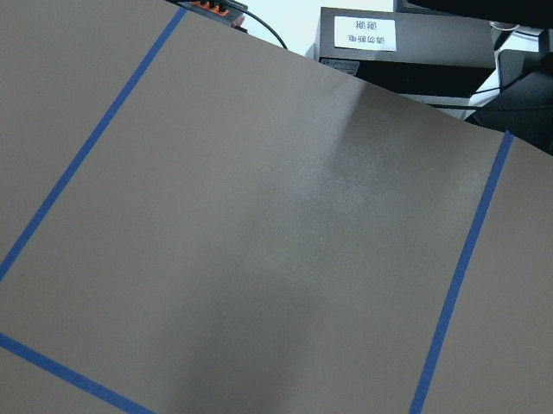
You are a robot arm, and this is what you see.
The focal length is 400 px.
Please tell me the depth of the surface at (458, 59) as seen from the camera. 0.510 meters
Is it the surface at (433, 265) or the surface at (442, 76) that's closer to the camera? the surface at (433, 265)
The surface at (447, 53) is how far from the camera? 0.512 meters
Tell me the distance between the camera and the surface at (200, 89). 0.443 meters
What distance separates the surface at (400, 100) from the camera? 0.448 meters
